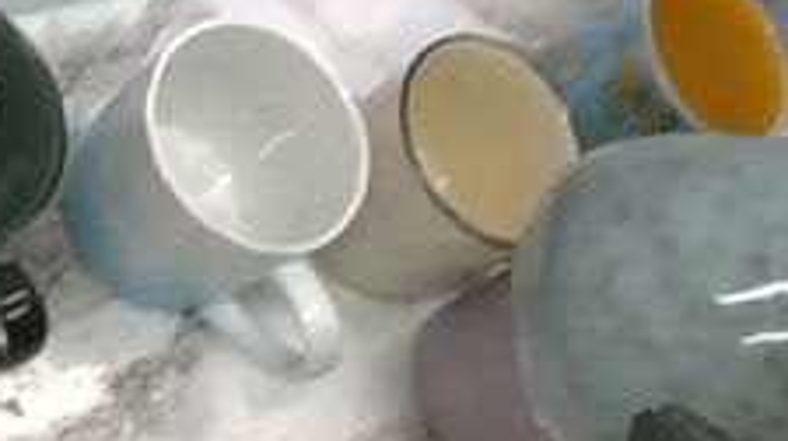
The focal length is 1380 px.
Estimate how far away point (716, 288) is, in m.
0.32
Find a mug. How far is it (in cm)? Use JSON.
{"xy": [222, 169], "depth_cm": 54.2}
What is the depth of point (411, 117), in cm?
53.0
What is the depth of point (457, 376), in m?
0.56
